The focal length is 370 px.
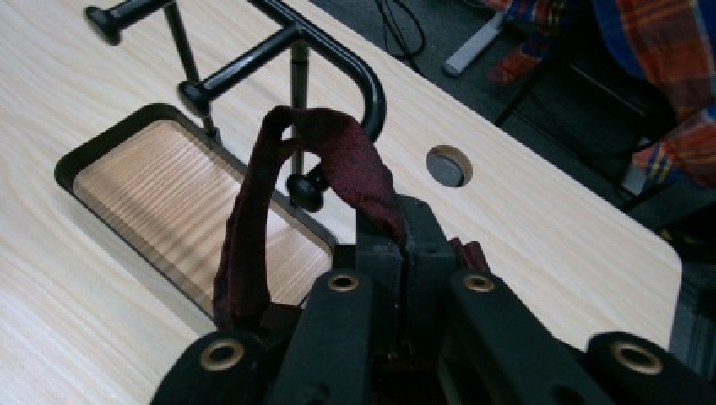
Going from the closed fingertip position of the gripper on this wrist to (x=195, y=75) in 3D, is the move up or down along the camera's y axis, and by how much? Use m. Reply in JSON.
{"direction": "up", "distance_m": 0.092}

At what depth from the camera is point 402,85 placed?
0.41m

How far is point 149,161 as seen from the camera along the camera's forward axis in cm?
29.6

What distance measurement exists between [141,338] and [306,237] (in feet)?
0.44

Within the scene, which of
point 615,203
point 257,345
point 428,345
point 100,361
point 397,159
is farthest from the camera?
point 615,203

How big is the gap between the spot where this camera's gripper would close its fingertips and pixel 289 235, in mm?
191

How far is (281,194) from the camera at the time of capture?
0.979 feet

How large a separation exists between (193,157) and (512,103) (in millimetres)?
1111

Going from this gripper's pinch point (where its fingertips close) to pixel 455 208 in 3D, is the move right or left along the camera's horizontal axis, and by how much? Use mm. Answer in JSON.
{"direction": "right", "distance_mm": 84}

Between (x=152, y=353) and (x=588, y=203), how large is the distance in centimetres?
41.8

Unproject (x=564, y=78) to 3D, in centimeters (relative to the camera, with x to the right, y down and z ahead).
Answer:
(53.1, -31.9, 92.7)

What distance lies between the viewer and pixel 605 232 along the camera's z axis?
14.54 inches

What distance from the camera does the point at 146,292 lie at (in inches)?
10.30

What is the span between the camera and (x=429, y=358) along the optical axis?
0.09 metres

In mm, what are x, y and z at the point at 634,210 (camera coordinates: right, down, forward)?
(976, 23, 1277)

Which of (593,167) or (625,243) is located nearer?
(625,243)

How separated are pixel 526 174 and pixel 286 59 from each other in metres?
0.28

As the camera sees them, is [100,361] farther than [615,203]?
No

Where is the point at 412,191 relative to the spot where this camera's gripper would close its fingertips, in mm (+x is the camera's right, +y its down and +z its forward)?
(44, -20, 234)

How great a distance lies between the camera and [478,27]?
1.60 metres

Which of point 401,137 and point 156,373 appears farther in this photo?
point 401,137

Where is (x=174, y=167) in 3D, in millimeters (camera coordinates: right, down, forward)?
(-148, -29, 298)

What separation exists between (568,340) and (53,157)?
1.479ft

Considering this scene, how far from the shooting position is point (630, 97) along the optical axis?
837 mm

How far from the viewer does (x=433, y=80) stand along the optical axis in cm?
139.5

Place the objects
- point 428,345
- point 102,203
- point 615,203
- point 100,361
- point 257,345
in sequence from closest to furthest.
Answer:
point 257,345 → point 428,345 → point 100,361 → point 102,203 → point 615,203

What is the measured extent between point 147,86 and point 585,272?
17.53 inches
